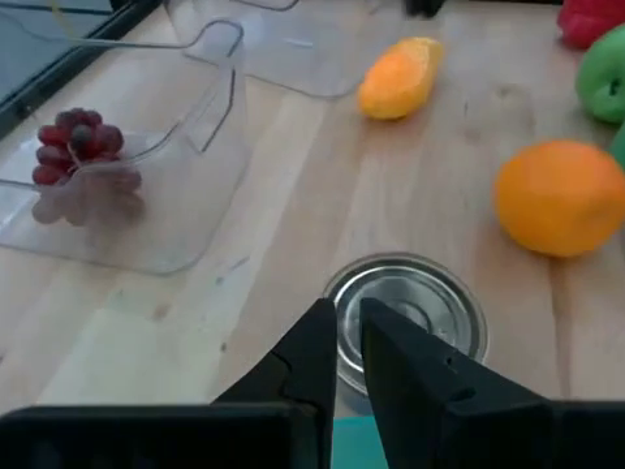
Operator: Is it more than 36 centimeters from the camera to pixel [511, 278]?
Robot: No.
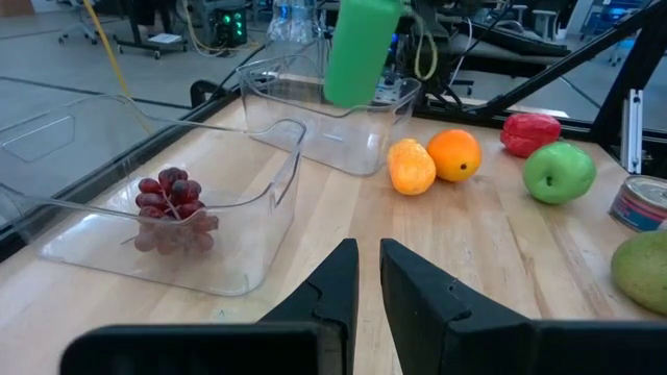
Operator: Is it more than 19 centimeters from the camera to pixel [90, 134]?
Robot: Yes.
